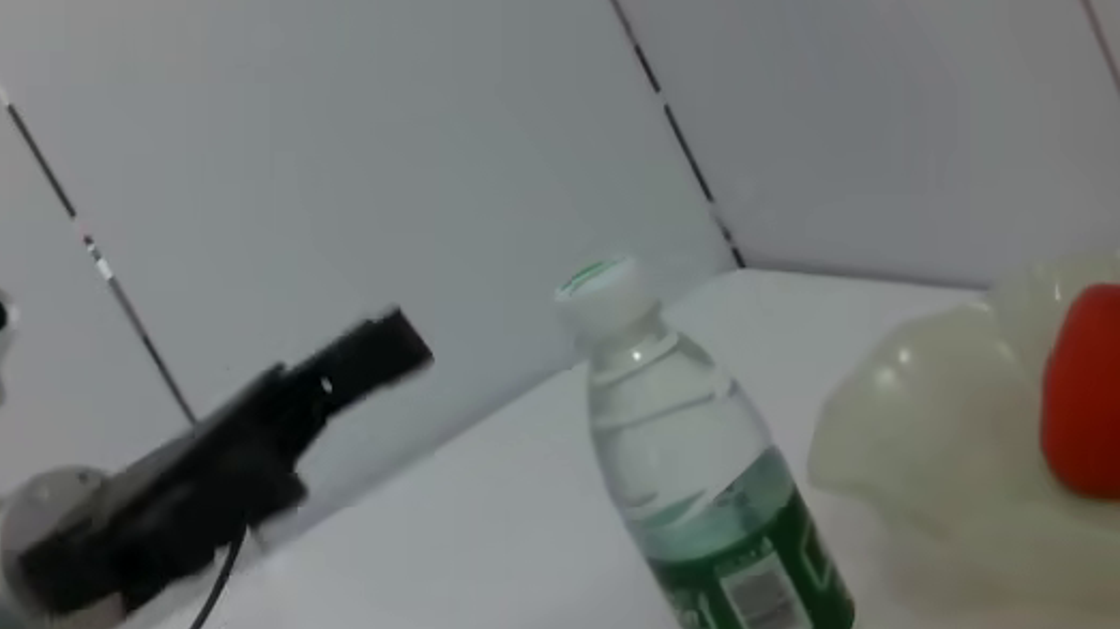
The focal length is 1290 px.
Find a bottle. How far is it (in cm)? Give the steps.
Location: (703, 488)
Edge pixels: (633, 535), (785, 462)
Apparent span = √((785 - 633)² + (535 - 462)²) = 169 px
Real span ≈ 5.8 cm
Distance from the camera = focal length × real span / apparent span = 1290 × 5.8 / 169 = 44.3 cm
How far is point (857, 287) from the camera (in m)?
0.811
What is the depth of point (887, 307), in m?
0.761
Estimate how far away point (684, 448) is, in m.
0.433
